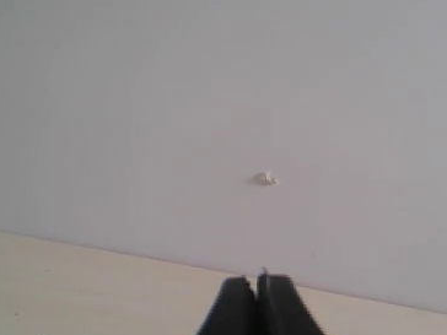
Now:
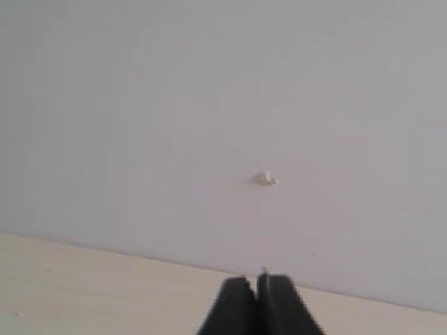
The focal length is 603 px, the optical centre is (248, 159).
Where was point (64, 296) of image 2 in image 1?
[64, 296]
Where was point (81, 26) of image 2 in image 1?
[80, 26]
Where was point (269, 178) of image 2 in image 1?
[269, 178]
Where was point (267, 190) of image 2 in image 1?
[265, 191]
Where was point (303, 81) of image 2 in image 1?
[302, 81]
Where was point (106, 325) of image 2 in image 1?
[106, 325]
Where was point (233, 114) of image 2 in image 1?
[233, 114]
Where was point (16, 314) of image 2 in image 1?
[16, 315]
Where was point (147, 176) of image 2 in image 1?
[147, 176]
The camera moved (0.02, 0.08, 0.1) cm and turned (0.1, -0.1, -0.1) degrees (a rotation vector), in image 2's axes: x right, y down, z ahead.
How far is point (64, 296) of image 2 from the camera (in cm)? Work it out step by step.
In image 1: (64, 296)
Lens distortion: small
Without the rotation = (64, 296) rotated by (-0.1, 0.1, 0.1) degrees = (65, 297)
Parallax in x = 65 − 64 = 1 px, too small to triangulate
Estimated depth ≈ 56.9 cm
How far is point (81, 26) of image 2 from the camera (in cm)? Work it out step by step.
In image 1: (80, 26)
Lens distortion: small
Without the rotation = (80, 26) rotated by (-0.1, 0.1, 0.1) degrees = (81, 27)
Parallax in y = 27 − 26 = 1 px, too small to triangulate
Estimated depth ≈ 58.2 cm
